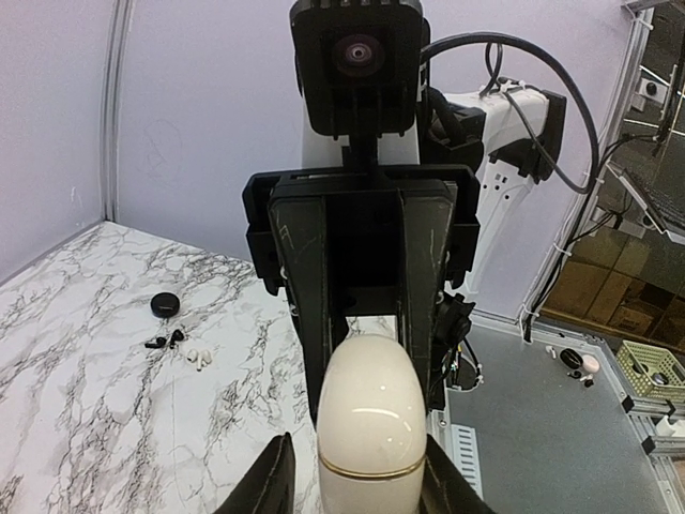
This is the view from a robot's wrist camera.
- 3D distance between pixel (315, 177) and pixel (414, 192): 4 centimetres
- line length pixel (407, 388) to pixel (492, 442): 47 centimetres
- pixel (492, 442) z distance from camera: 44 centimetres
